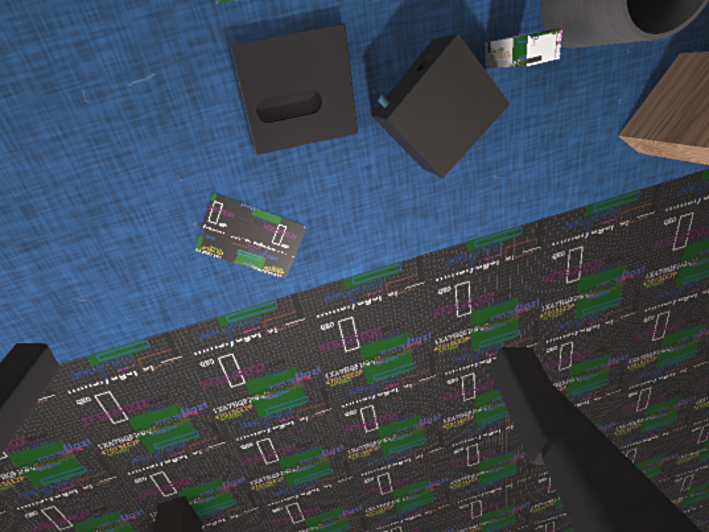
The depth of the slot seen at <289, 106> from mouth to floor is 0.9 centimeters.
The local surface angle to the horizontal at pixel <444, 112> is 0°.
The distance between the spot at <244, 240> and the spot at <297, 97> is 12.4 centimeters.
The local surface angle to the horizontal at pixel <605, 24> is 90°.
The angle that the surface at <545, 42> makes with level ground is 0°.
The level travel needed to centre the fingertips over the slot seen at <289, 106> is 5.3 centimeters.
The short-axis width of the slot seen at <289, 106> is 1.7 centimeters.
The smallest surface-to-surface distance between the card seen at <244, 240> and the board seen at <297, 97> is 4.2 centimeters.
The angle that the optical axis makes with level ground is 62°.
